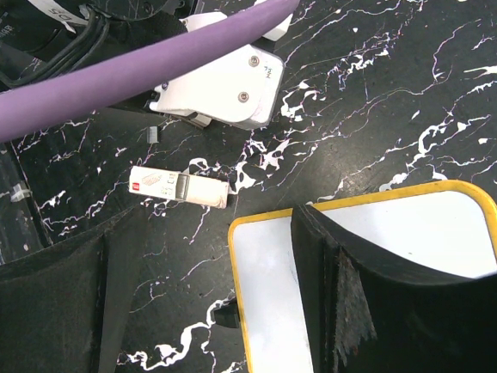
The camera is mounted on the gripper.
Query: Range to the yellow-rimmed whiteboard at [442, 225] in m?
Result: 0.184 meters.
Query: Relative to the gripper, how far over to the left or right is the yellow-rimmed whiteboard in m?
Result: Right 0.120 meters.
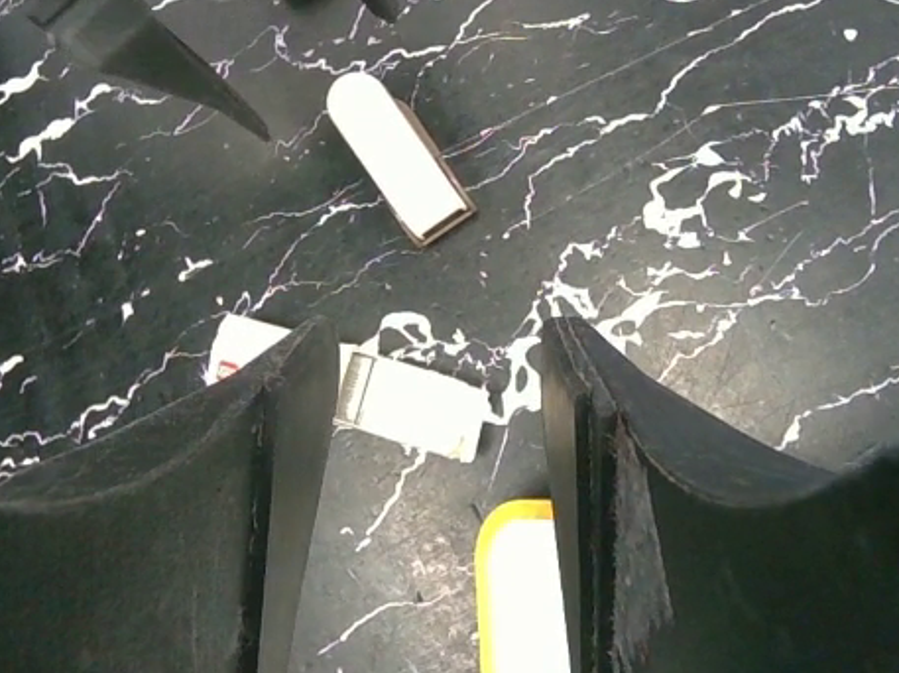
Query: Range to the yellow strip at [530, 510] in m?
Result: 0.245 meters.
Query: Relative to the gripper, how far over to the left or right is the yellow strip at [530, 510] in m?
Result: Right 0.024 meters.
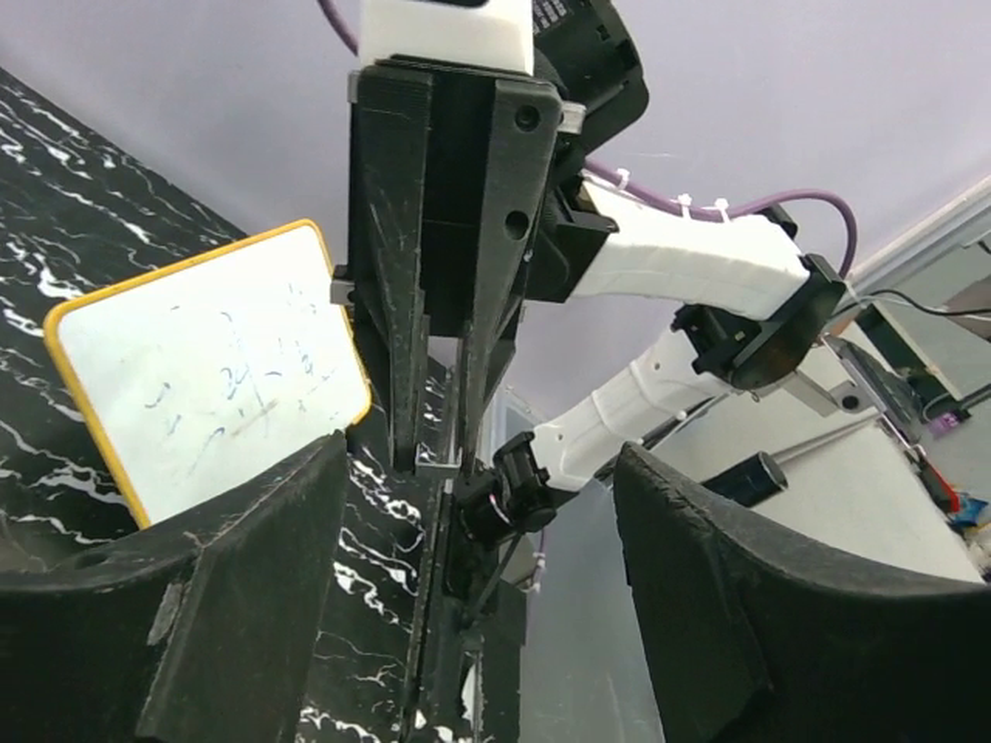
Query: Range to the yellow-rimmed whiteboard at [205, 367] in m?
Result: 0.458 meters.
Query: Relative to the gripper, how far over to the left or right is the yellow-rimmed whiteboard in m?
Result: Left 0.211 meters.
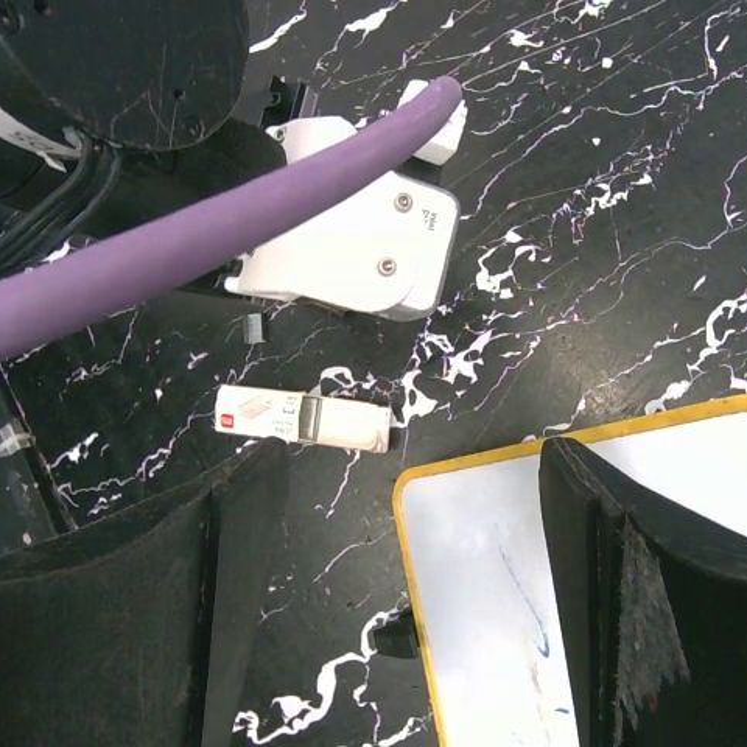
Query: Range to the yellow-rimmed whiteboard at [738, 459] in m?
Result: 0.207 meters.
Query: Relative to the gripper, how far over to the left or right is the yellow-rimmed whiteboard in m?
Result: Right 0.107 meters.
